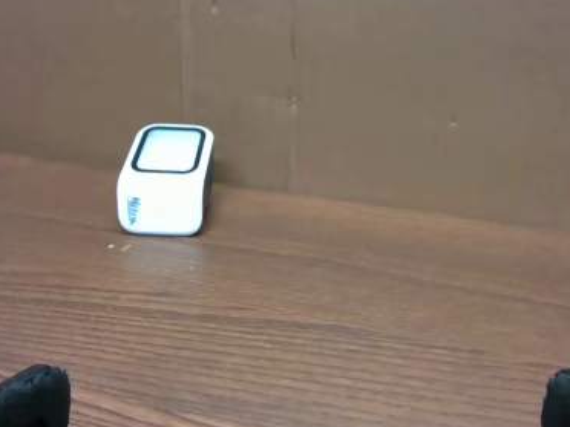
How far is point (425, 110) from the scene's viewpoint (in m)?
0.568

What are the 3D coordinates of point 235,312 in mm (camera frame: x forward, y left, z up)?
(421, 41, -84)

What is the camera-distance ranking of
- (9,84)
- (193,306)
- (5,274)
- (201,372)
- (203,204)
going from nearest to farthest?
(201,372), (193,306), (5,274), (203,204), (9,84)

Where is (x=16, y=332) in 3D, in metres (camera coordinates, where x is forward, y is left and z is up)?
(0.390, 0.206, -0.092)

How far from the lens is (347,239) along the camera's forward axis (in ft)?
1.791

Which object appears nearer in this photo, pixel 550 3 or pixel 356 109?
pixel 550 3

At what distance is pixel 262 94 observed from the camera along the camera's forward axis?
0.615 m

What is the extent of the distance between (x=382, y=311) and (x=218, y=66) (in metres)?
0.366

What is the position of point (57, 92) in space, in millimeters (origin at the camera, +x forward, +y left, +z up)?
(702, 315, 168)

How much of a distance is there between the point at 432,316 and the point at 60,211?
16.84 inches

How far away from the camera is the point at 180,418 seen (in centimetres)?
32.0

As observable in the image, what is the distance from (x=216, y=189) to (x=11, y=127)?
1.113 feet

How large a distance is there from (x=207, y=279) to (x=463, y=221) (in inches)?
12.83

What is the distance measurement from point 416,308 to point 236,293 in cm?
16.0

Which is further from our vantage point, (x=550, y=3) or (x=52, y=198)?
(x=52, y=198)

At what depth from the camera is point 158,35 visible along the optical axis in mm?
624

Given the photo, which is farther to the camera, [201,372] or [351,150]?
[351,150]

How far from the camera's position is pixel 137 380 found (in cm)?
35.0

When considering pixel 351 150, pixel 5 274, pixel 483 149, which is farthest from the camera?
pixel 351 150

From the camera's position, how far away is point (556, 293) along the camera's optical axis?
0.464m

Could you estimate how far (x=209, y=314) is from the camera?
418 mm

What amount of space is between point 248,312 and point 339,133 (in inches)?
10.93

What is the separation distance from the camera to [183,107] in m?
0.655
